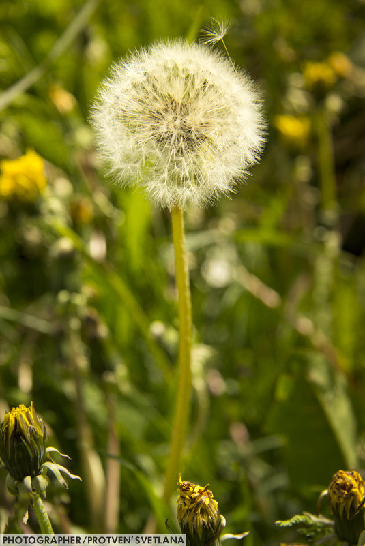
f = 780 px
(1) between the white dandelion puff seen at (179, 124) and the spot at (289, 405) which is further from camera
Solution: the spot at (289, 405)
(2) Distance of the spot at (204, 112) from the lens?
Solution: ~222 mm
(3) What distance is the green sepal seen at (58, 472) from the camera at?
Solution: ~195 mm
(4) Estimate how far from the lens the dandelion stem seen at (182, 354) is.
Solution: ~218 mm
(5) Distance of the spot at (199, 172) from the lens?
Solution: ~218 mm
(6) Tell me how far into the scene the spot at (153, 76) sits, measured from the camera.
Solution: ~221 mm
